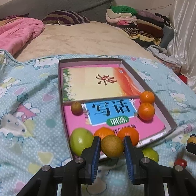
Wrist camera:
Is the distance from the camera to the surface at (85, 29) smaller than the distance from the camera to the brown fruit at (112, 146)? True or false?
False.
Give the depth of the surface at (113, 87) relative to the camera.
0.290 meters.
Estimate how far the brown fruit at (112, 146) lies from the surface at (120, 181) in the physical scene.
0.093 meters.
